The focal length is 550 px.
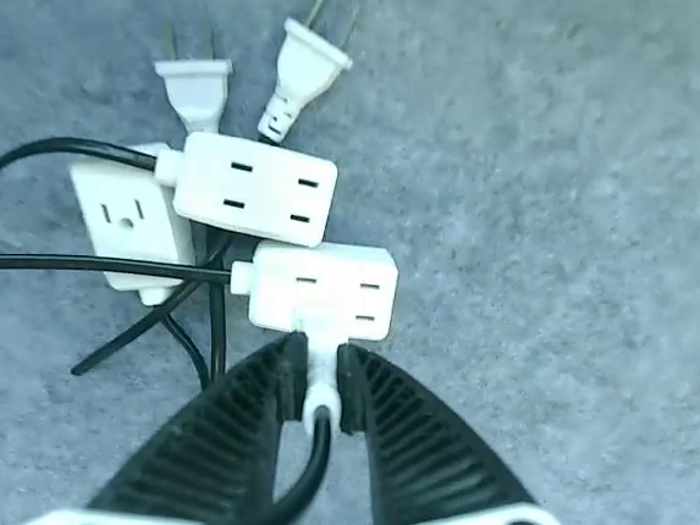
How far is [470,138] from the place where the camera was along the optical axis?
19.6 centimetres

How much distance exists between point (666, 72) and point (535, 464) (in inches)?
6.16

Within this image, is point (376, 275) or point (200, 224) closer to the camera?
point (376, 275)

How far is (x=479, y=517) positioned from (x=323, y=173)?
129 millimetres

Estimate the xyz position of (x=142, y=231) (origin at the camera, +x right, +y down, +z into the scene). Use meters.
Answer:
(-0.072, -0.011, 0.194)

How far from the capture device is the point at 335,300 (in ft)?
0.599

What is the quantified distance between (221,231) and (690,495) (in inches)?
8.55

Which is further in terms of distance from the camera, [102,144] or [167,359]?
[167,359]

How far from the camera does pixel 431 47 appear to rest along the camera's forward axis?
0.190 metres

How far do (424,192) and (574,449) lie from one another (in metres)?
0.122

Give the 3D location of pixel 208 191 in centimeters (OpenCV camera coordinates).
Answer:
(-4.6, -2.3, 18.1)

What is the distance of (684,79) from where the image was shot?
0.187 meters

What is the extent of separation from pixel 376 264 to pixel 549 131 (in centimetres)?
7.8

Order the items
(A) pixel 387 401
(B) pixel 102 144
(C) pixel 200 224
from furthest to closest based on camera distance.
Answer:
1. (C) pixel 200 224
2. (B) pixel 102 144
3. (A) pixel 387 401

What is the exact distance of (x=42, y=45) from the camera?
0.200 metres

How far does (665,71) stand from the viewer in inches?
7.34

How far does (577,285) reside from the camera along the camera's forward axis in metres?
0.204

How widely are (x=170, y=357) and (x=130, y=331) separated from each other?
23 millimetres

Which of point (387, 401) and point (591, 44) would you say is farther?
point (591, 44)

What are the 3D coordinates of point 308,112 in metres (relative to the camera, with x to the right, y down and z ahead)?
(-0.015, -0.054, 0.198)

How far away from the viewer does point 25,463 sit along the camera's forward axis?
242mm

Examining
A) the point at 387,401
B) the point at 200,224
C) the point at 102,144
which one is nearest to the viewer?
the point at 387,401

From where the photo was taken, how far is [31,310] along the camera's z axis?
225 mm
